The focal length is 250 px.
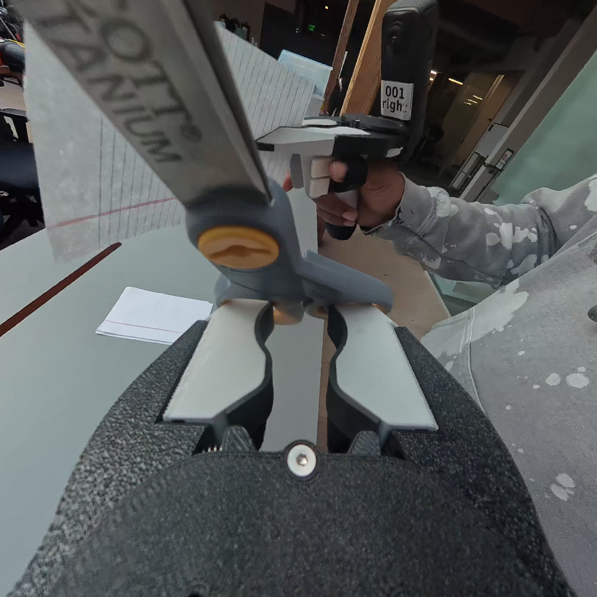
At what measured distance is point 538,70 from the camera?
4.919 meters

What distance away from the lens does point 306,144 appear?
0.663 feet

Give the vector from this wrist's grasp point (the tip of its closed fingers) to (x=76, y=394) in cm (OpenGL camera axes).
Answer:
(-35.6, -16.9, -24.9)

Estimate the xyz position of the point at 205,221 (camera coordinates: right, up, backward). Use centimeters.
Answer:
(-2.5, 2.1, -6.7)

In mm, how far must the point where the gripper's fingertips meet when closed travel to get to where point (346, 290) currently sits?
59

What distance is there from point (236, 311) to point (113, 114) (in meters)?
0.066

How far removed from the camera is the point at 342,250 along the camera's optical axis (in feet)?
8.380

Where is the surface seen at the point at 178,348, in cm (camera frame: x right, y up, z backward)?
(-4.0, -1.7, -8.4)

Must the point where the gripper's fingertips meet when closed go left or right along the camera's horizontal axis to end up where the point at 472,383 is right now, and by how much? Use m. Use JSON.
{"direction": "right", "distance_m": 0.162}

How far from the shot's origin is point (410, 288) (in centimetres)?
238.6

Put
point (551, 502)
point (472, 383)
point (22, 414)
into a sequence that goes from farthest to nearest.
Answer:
point (22, 414) → point (472, 383) → point (551, 502)

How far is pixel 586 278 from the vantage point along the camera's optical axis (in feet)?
0.675

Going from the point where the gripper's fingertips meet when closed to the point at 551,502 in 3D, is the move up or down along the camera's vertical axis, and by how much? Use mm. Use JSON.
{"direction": "down", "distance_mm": 142}

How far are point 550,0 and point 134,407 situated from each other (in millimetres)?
7798

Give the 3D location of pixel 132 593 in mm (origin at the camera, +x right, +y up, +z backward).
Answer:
(-24, -43, -36)

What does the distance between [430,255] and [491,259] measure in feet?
0.256

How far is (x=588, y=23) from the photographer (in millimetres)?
3551

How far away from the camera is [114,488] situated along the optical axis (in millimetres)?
50

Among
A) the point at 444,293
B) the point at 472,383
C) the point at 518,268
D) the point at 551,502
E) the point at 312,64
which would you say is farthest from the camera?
the point at 444,293

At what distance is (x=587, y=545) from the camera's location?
139 millimetres

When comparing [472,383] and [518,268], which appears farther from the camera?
[518,268]

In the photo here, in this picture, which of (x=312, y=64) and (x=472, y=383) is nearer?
(x=472, y=383)

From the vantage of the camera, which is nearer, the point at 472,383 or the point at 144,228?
the point at 144,228

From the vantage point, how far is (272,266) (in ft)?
0.272

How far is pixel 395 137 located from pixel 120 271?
25.49 inches

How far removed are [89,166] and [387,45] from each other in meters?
0.261

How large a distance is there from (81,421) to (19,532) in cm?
12.3
